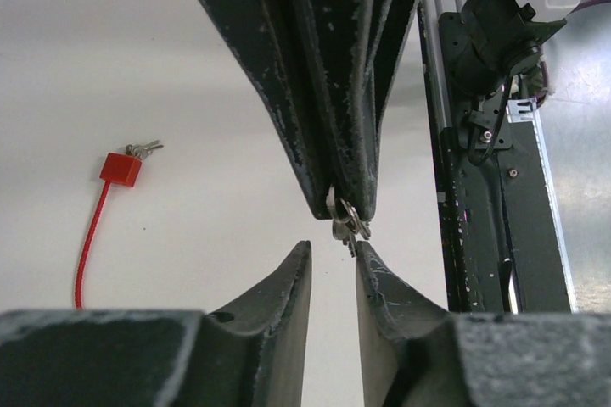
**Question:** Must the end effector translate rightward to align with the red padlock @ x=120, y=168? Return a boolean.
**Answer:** false

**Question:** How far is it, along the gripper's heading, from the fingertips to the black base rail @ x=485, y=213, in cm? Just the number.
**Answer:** 18.6

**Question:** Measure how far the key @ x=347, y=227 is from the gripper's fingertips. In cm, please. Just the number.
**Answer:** 3.9

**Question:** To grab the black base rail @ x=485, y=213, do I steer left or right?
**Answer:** right

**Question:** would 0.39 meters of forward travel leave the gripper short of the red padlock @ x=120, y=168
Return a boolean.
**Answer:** false

